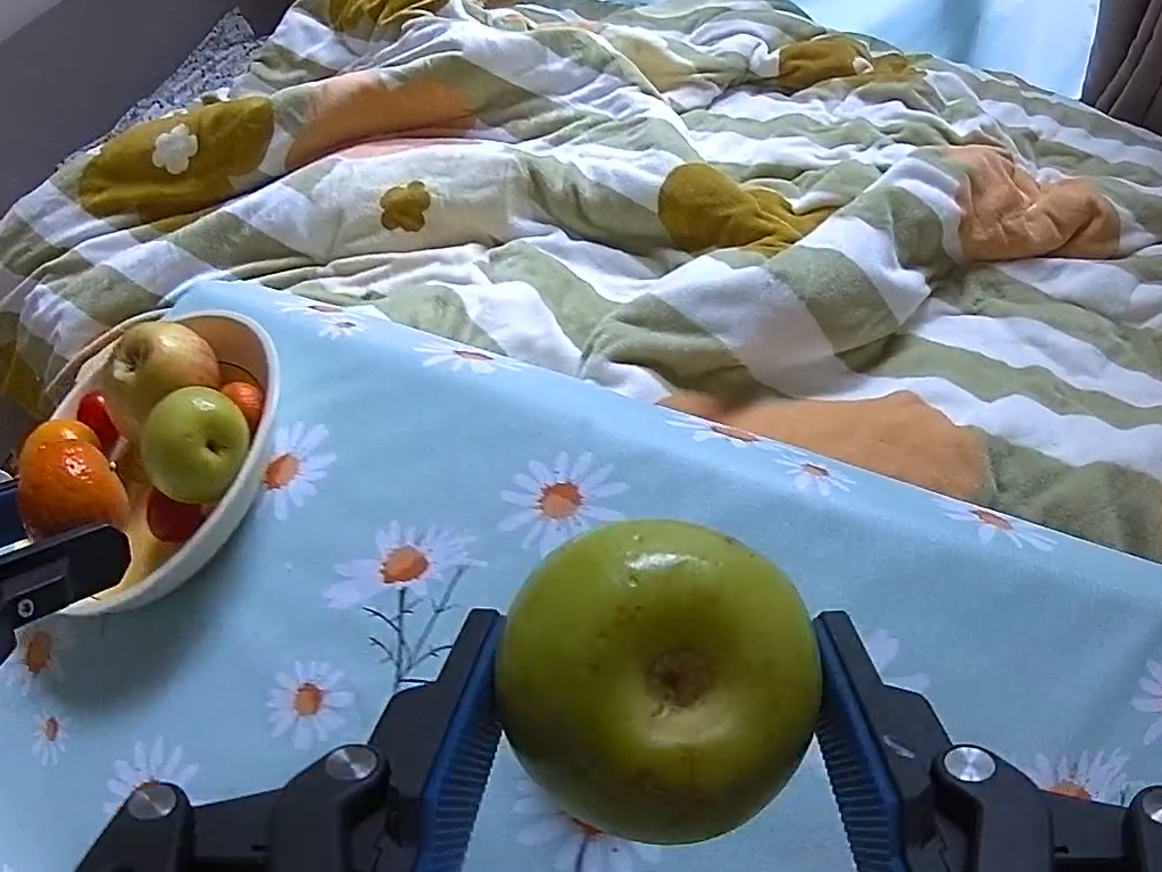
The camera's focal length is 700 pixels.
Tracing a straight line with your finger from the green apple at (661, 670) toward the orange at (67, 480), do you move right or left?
left
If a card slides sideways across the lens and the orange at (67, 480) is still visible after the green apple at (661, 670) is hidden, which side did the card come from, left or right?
right
